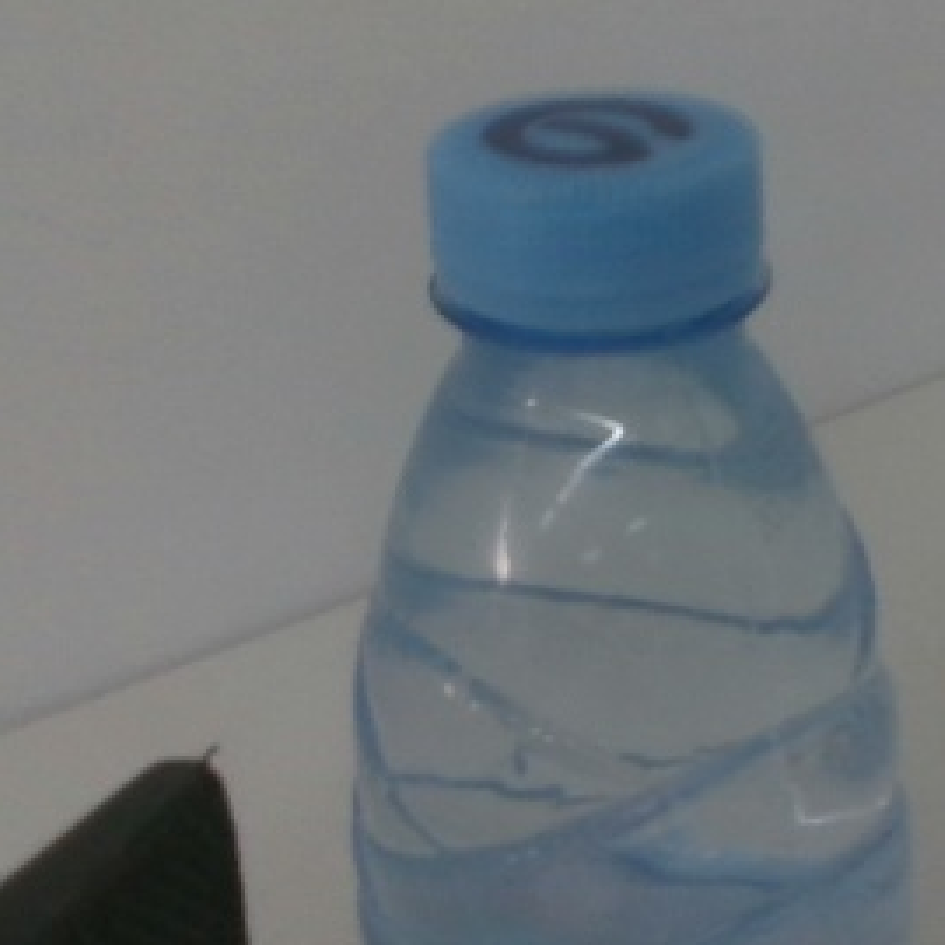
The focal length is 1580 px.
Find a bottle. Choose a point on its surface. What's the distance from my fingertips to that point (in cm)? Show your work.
Where the fingertips would meet: pixel (735, 843), depth ≈ 11.9 cm
Bottle: pixel (635, 834), depth ≈ 30.0 cm
Forward = object depth - fingertip depth = 30.0 - 11.9 = 18.1 cm
Right of the fingertips ≈ -1.3 cm
Down from the fingertips ≈ 4.2 cm
Straight-line distance = √(forward² + right² + down²) = √(18.1² + (-1.3)² + 4.2²) = 18.6 cm
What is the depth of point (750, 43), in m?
0.378
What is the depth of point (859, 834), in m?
0.299
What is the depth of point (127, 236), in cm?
31.0
